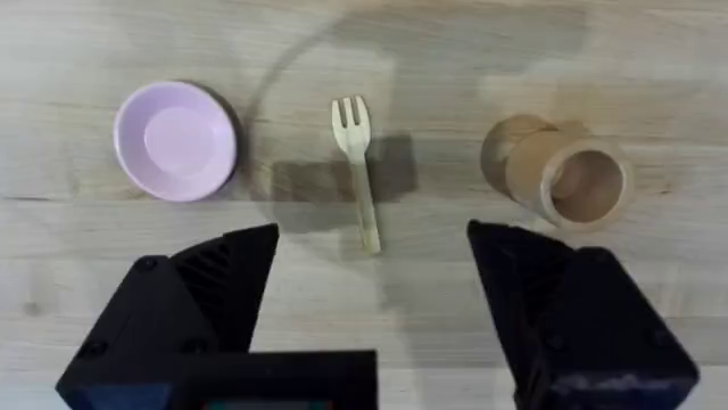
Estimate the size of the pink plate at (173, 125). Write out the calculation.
Actual span ≈ 7.9 cm
Opposite edges: (114, 141), (234, 141)
Span in the image = 234 - 114 = 120 px
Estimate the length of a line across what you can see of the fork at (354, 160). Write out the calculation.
Actual span ≈ 10.5 cm
Opposite edges: (348, 97), (363, 243)
Span in the image = √((363 - 348)² + (243 - 97)²) = 147 px
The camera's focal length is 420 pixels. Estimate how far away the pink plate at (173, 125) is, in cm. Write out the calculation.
Distance = focal length × actual span / span in the image = 420 × 7.9 / 120 = 27.6 cm
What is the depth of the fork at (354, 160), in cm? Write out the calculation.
Distance = focal length × actual span / span in the image = 420 × 10.5 / 147 = 30.0 cm
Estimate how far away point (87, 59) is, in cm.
27.1
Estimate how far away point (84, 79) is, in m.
0.273
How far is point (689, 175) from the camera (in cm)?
30.7
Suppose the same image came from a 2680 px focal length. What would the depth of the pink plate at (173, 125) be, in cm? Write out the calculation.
Distance = focal length × actual span / span in the image = 2680 × 7.9 / 120 = 176.4 cm
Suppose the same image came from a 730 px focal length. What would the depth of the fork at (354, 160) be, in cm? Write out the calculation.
Distance = focal length × actual span / span in the image = 730 × 10.5 / 147 = 52.1 cm
